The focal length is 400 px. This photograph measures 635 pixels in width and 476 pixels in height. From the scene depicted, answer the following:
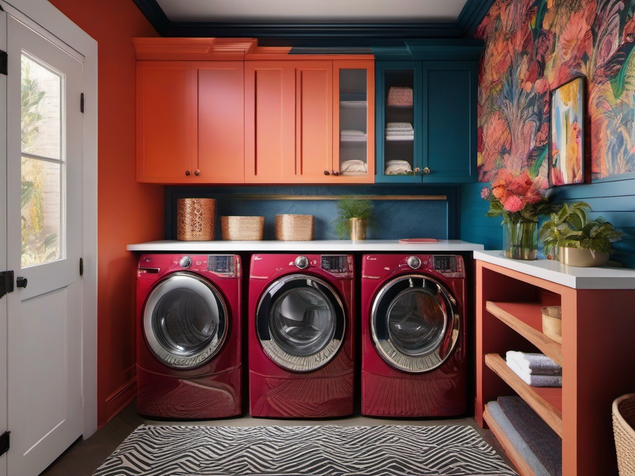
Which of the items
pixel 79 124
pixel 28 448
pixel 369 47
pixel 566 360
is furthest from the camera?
pixel 369 47

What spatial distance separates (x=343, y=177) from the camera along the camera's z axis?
2629 mm

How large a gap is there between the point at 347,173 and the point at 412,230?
71cm

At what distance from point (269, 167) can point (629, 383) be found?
2100mm

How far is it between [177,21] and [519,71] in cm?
225

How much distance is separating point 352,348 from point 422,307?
460 mm

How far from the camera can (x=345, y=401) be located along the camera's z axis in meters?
2.29

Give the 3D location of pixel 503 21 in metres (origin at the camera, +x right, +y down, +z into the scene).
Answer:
(1.06, -1.23, 2.28)

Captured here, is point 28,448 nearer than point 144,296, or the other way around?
point 28,448

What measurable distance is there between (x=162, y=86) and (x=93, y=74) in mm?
568

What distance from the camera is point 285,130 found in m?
2.62

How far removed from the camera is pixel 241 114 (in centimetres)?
260

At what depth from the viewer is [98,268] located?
215 centimetres

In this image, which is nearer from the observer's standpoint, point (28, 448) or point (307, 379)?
point (28, 448)

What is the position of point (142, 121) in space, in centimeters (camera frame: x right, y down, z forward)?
(-113, -75, 258)

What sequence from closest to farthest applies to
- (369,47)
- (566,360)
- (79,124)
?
(566,360) < (79,124) < (369,47)

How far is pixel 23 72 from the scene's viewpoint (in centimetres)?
159

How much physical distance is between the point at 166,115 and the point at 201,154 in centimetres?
33

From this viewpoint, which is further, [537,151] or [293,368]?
[293,368]

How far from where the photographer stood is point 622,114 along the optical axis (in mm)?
1352

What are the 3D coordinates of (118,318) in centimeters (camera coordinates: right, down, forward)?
(-118, 48, 238)

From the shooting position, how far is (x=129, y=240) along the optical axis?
245 centimetres

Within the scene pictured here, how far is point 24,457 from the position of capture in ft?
5.33
